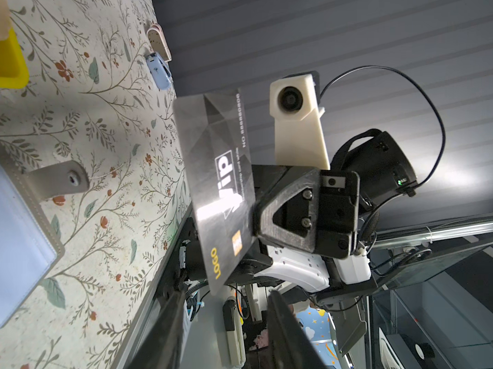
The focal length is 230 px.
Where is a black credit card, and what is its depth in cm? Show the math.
Pixel: (216, 180)
Edge pixels: (205, 93), (235, 268)
Size in the image = √((235 - 205)² + (268 - 93)²) = 178 px
Actual size ≈ 8.6 cm
Distance from the camera = focal length × actual size / size in the image = 230 × 8.6 / 178 = 11.1 cm
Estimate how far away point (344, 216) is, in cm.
19.1
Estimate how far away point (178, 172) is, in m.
0.495
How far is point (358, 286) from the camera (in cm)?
44.3
